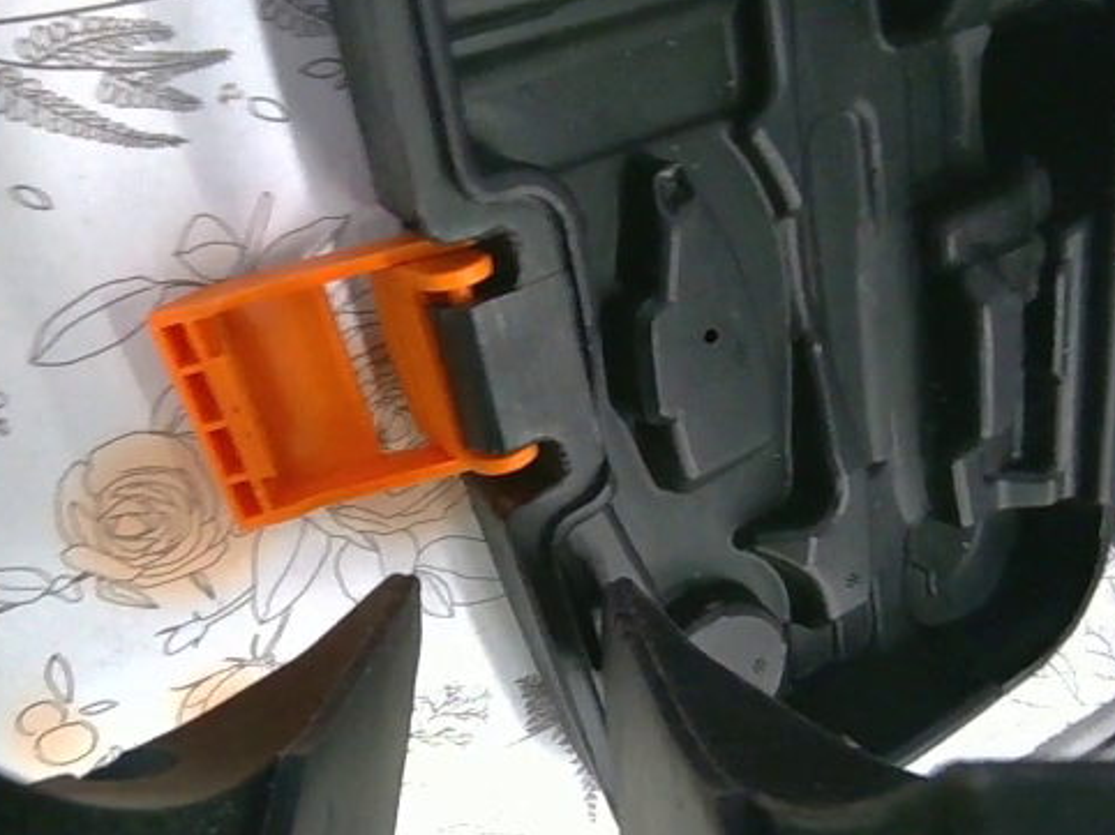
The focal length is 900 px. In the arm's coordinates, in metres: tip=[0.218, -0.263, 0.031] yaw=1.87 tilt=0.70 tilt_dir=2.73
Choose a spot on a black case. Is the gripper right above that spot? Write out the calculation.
Black case: at (816, 185)
Going straight down, the gripper lands at: (503, 592)
Offset right in the picture ≈ 0.072 m
Offset up in the picture ≈ 0.063 m
Picture right, in the arm's axes = (cos(yaw), sin(yaw)) = (cos(1.87), sin(1.87)) = (-0.295, 0.956)
Picture up, in the arm's axes = (-sin(yaw), cos(yaw)) = (-0.956, -0.295)
Move = offset right * picture right + offset up * picture up = 0.072 * (-0.295, 0.956) + 0.063 * (-0.956, -0.295) = (-0.081, 0.050) m
New position = tip + move = (0.218, -0.263) + (-0.081, 0.050) = (0.137, -0.213) m
Distance to move = sqrt((-0.081)^2 + 0.050^2) = 0.095 m
Lined up (within 0.02 m)? 0.095 >= 0.02, so no
